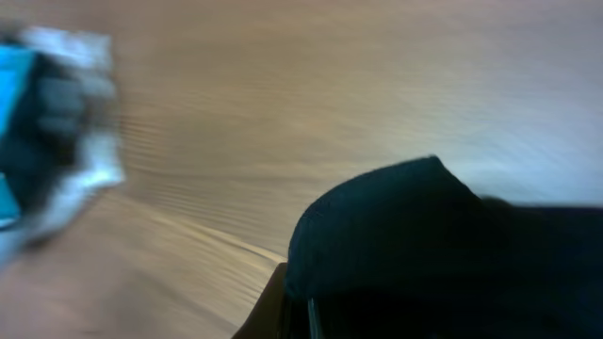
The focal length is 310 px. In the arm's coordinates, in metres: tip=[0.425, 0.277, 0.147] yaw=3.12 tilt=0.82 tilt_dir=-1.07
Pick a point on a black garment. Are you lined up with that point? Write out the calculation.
Black garment: at (474, 266)
Where the gripper would land if lowered straight down: (398, 261)
Offset right in the picture ≈ 0.050 m
Offset up in the picture ≈ -0.002 m
Picture right, in the arm's axes = (cos(yaw), sin(yaw)) = (cos(3.12), sin(3.12)) = (-1.000, 0.022)
Picture up, in the arm's axes = (-sin(yaw), cos(yaw)) = (-0.022, -1.000)
Move = offset right × picture right + offset up × picture up = 0.050 × (-1.000, 0.022) + (-0.002) × (-0.022, -1.000) = (-0.050, 0.003) m
New position = tip + move = (0.425, 0.277) + (-0.050, 0.003) = (0.375, 0.280) m
Length of the move = √((-0.050)² + 0.003²) = 0.050 m
Lined up (within 0.02 m)? 0.050 ≥ 0.02, so no
